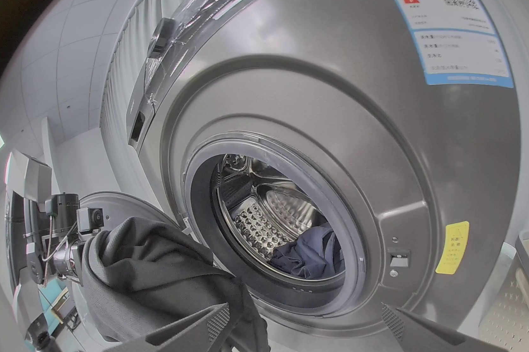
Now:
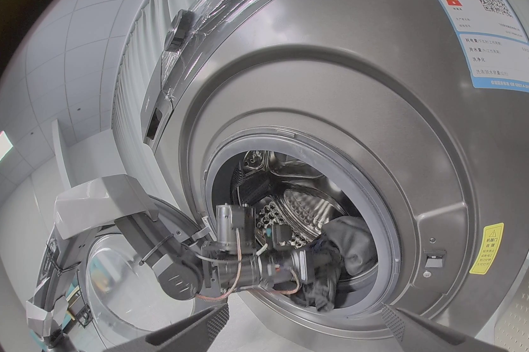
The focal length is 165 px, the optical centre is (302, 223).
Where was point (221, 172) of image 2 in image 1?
[199, 174]
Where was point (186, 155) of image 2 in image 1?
[167, 157]
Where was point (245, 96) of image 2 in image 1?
[218, 103]
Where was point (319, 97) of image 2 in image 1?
[281, 104]
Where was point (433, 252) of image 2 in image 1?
[397, 251]
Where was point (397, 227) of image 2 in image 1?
[359, 227]
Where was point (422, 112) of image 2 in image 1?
[377, 114]
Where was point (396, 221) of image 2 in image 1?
[358, 222]
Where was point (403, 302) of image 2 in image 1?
[375, 302]
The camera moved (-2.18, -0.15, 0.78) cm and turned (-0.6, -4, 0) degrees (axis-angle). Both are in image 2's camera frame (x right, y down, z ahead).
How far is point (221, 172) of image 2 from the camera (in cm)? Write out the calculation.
Match in image 1: (199, 174)
Lens distortion: too large to triangulate
Depth ≈ 22.5 cm
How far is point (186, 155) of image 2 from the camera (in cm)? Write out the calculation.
Match in image 1: (167, 157)
Lens distortion: too large to triangulate
Depth ≈ 23.3 cm
